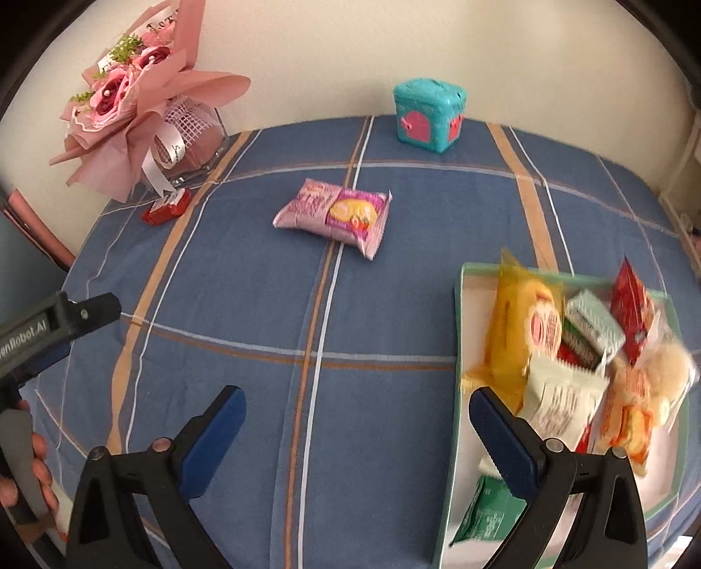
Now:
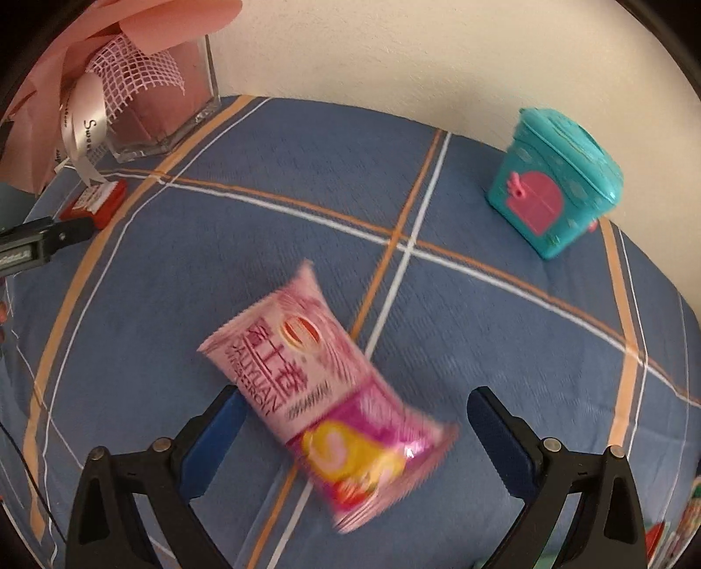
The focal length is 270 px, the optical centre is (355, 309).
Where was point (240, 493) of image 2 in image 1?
[300, 271]
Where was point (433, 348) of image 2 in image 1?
[379, 192]
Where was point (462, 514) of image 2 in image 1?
[424, 252]
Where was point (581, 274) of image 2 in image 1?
[469, 153]
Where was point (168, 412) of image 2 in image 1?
[255, 254]
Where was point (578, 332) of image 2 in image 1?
[470, 175]
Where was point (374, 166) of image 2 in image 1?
[335, 142]
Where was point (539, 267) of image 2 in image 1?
[435, 155]
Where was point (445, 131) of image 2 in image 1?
[370, 116]
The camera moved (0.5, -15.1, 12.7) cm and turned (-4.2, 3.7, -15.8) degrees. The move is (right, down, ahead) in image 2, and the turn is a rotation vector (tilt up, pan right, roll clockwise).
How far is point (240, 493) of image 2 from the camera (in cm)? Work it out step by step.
In image 1: (300, 271)
Lens distortion: too large to triangulate
Depth by eye ≈ 9.8 cm
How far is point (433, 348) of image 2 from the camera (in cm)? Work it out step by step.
In image 1: (379, 192)
Lens distortion: too large to triangulate
Depth by eye ≈ 12.8 cm
